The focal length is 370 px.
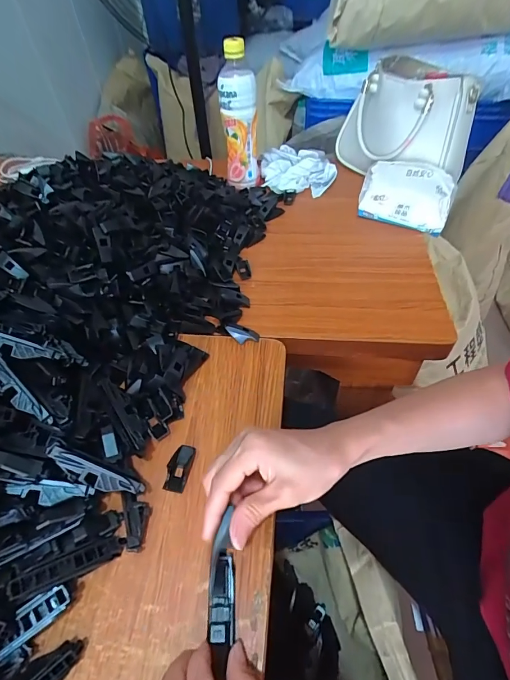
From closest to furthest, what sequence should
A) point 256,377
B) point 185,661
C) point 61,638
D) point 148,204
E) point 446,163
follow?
point 185,661, point 61,638, point 256,377, point 148,204, point 446,163

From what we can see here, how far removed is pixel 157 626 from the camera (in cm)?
26.8

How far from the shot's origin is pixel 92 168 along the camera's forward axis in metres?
0.525

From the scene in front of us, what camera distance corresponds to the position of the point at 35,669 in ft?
0.811

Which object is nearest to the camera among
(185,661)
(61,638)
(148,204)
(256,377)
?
(185,661)

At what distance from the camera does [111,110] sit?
1653 millimetres

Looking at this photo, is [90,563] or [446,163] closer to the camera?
[90,563]

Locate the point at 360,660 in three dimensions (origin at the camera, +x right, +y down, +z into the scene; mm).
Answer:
(150, 456, 520)

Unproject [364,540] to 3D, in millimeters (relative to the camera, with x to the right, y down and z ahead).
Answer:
(137, 251, 458)

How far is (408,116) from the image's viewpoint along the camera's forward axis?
1.934 feet

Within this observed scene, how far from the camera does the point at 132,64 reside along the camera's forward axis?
6.090 feet

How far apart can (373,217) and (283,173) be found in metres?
0.178

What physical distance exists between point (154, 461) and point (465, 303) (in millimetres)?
619

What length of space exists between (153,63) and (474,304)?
148.5 centimetres

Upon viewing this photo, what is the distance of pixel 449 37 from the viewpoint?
32.36 inches

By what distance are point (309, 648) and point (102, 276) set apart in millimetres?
633

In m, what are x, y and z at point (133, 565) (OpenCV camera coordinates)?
(-0.098, 0.180, 0.293)

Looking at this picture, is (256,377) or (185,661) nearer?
(185,661)

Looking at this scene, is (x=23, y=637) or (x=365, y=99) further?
(x=365, y=99)

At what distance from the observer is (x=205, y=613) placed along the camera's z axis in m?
0.270

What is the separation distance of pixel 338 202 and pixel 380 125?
0.460 feet

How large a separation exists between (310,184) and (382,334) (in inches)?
14.07

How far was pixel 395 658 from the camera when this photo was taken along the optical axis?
39.6 centimetres
